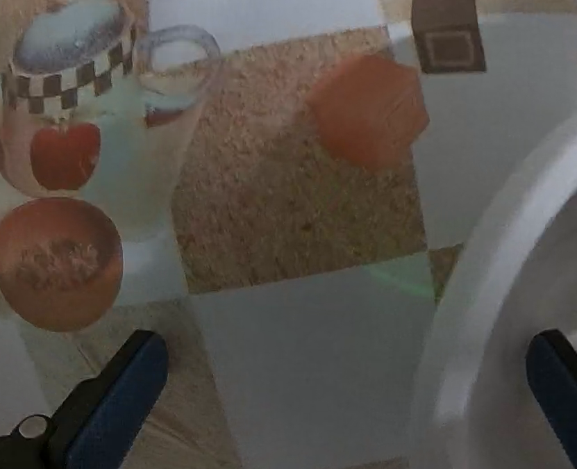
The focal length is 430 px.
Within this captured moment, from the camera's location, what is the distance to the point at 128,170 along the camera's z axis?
0.369ft

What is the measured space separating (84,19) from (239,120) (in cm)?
6.1

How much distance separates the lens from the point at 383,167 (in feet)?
0.35

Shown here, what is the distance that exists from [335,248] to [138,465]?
9.6 centimetres

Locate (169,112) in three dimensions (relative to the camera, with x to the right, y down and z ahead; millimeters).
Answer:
(-33, -32, 110)

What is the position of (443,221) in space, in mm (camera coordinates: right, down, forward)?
(41, -3, 108)

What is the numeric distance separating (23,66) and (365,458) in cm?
16.1

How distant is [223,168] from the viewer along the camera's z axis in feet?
0.36

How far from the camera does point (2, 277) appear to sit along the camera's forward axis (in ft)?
0.38

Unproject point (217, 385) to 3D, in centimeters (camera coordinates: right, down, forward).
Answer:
(-2.1, 4.3, 11.6)

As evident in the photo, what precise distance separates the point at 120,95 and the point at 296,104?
0.05 metres

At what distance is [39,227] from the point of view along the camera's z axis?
11.5cm

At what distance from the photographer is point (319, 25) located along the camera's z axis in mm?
104

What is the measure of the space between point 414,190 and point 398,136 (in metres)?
0.01

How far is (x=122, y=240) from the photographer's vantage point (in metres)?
0.11

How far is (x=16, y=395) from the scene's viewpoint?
12.0 centimetres

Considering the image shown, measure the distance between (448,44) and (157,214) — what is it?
0.303ft

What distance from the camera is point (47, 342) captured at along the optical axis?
0.12m
